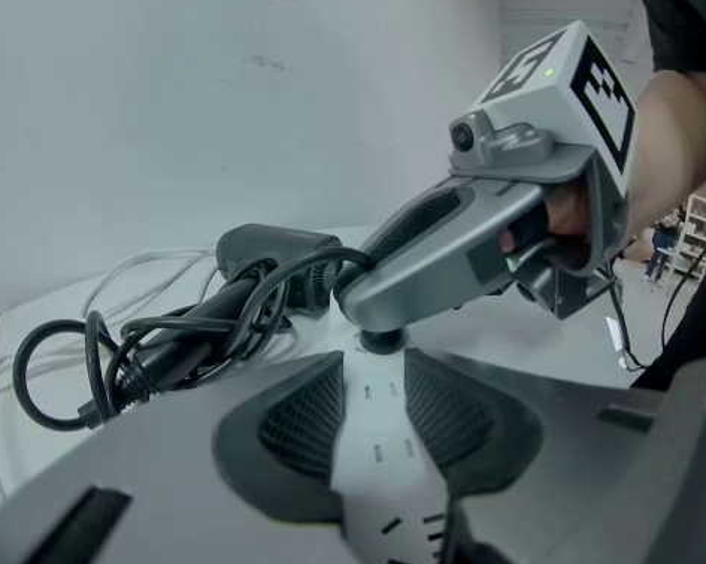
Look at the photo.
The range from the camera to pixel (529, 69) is 6.0 centimeters.
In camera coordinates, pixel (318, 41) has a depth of 29.7 centimeters.
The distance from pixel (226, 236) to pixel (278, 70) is 33.5 centimeters.
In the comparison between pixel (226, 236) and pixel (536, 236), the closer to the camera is pixel (536, 236).
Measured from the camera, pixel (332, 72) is 35.2 centimeters away.
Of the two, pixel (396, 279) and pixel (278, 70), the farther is pixel (278, 70).
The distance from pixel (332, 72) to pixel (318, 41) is 7.3 centimeters.
